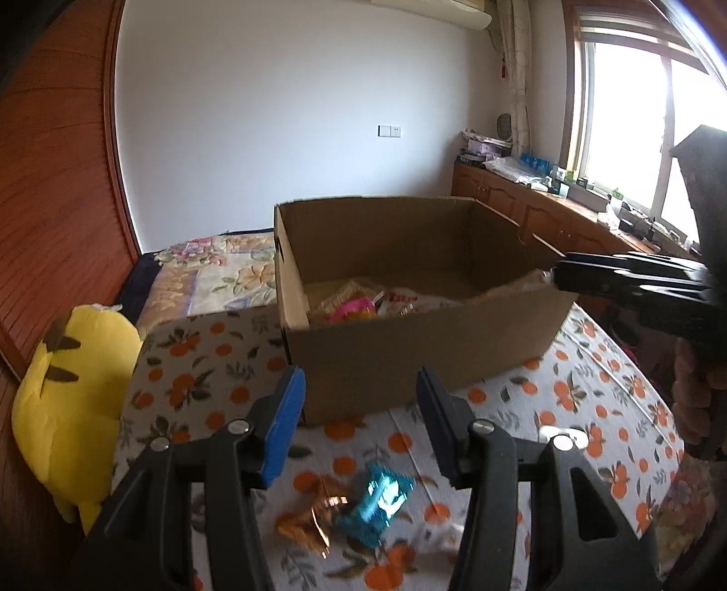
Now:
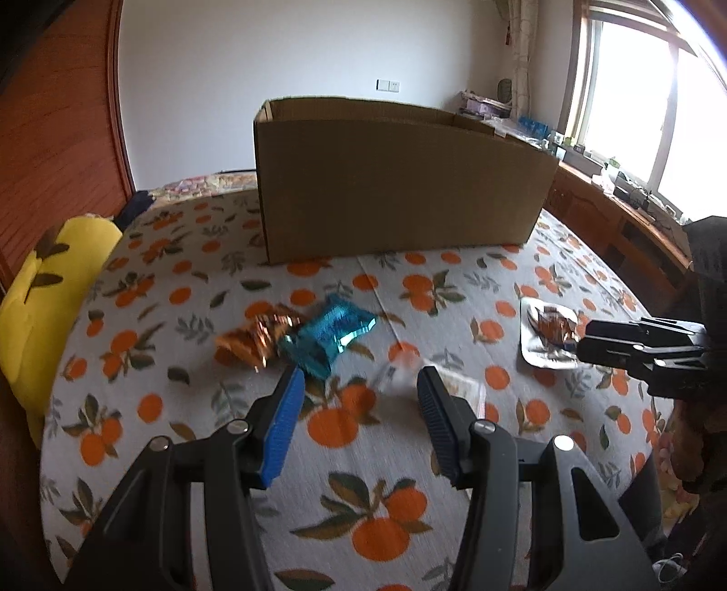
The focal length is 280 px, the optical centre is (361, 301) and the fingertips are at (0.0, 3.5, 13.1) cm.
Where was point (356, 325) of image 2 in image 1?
[397, 497]
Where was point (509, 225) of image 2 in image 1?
[527, 344]
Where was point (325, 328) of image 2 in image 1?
[373, 508]
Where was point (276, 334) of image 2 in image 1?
[330, 516]
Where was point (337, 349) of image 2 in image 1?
[385, 524]
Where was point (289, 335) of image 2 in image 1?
[342, 516]
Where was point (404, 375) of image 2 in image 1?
[437, 534]
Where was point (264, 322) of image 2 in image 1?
[319, 510]
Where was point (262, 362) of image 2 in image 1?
[326, 547]
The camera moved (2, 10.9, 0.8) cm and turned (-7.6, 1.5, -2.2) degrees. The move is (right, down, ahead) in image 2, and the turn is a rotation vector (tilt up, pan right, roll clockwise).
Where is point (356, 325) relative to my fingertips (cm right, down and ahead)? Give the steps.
In image 1: (397, 497)
Lens distortion: too large to triangulate
Depth by eye ~ 18.3 cm
Right of the camera = (x - centre x) * depth / focal length = (356 - 361) * 18.3 / 280 = -0.3 cm
Down from the camera = (y - centre y) * depth / focal length = (325 - 301) * 18.3 / 280 = 1.6 cm
Offset = (right, down, depth) - fingertips = (-0.3, 1.6, 18.3) - (0.0, 3.5, 13.1) = (-0.3, -1.9, 5.2) cm
Between the fingers? no
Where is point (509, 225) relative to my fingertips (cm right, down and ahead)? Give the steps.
In image 1: (527, 344)
Lens distortion: too large to triangulate
Depth by eye ~ 27.4 cm
Right of the camera ~ 16.6 cm
Down from the camera ~ -8.5 cm
Offset = (right, down, depth) - fingertips = (16.6, -8.5, 27.4) - (0.0, 3.5, 13.1) = (16.6, -12.0, 14.3) cm
Between the fingers? no
